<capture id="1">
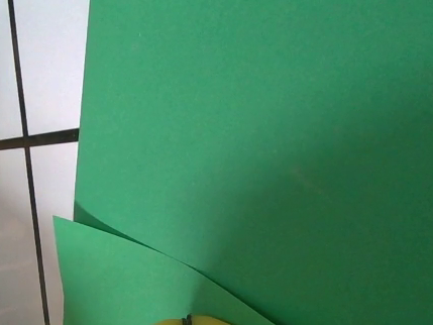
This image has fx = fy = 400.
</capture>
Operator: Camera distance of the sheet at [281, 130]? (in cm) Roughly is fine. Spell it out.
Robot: Eight centimetres.
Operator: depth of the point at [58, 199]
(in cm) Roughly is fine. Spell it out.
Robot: Thirteen centimetres.
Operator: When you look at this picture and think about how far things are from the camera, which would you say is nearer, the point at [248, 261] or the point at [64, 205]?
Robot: The point at [248, 261].
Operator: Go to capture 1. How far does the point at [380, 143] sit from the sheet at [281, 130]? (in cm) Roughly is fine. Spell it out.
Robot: Two centimetres.
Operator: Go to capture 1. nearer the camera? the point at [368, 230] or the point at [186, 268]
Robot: The point at [368, 230].
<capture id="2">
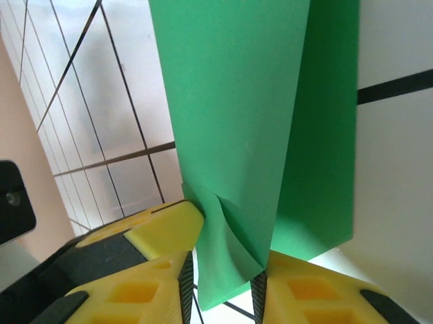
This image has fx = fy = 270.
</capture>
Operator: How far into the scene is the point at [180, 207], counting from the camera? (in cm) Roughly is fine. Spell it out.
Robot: Fourteen centimetres.
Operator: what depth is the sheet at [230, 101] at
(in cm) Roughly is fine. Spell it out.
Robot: Ten centimetres.
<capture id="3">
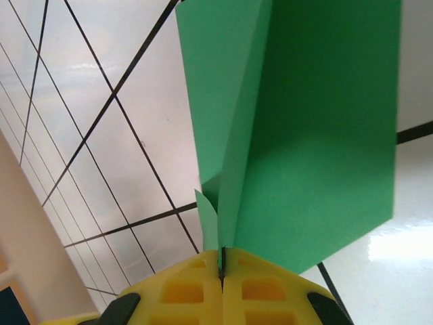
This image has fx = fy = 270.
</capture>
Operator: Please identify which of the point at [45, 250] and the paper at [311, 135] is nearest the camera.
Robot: The paper at [311, 135].
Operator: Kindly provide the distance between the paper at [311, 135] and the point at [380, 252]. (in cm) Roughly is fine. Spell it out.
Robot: Six centimetres.
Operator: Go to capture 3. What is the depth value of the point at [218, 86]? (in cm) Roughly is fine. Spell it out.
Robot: Thirteen centimetres.
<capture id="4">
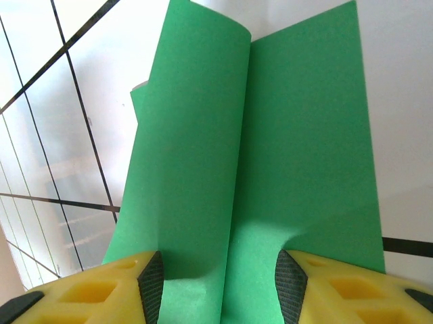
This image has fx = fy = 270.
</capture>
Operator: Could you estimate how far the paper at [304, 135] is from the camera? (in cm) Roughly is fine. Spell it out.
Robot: Eight centimetres.
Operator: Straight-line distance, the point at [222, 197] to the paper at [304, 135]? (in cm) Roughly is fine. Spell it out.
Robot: Three centimetres.
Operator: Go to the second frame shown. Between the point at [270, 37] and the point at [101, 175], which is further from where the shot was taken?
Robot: The point at [101, 175].
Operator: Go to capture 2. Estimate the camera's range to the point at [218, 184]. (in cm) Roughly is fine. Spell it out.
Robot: Twelve centimetres.
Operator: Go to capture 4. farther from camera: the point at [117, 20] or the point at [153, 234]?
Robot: The point at [117, 20].
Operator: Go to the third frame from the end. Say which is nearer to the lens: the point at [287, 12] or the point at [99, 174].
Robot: The point at [287, 12].
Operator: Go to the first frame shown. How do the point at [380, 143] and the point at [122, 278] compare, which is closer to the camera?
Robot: The point at [380, 143].
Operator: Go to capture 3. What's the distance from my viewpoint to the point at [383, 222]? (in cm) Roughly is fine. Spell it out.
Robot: Ten centimetres.
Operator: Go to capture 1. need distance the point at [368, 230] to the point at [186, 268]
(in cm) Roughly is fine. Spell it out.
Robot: Four centimetres.
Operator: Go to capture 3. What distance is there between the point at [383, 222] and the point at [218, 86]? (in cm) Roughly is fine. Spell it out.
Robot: Nine centimetres.
